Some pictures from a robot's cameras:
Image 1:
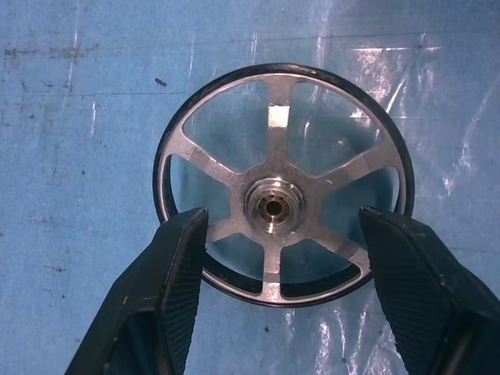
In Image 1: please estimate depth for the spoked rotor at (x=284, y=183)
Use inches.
3.9 inches
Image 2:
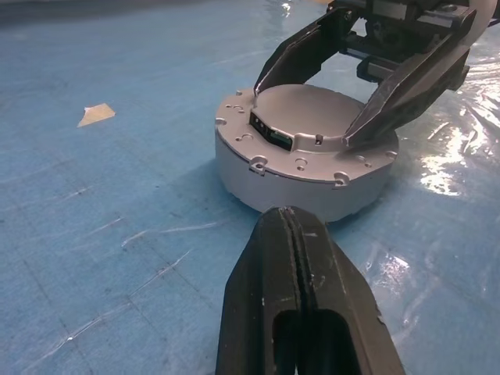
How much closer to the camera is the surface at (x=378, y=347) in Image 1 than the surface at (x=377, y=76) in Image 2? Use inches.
2.4 inches
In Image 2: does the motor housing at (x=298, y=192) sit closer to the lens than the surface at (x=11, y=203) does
yep
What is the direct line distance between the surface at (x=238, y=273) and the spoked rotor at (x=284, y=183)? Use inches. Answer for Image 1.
2.0 inches
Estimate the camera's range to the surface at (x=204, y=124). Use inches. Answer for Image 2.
9.0 inches
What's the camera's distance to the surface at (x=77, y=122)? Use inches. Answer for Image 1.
6.0 inches
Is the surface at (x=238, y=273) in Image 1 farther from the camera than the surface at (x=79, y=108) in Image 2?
nope
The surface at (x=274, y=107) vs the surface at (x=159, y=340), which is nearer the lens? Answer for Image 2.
the surface at (x=159, y=340)
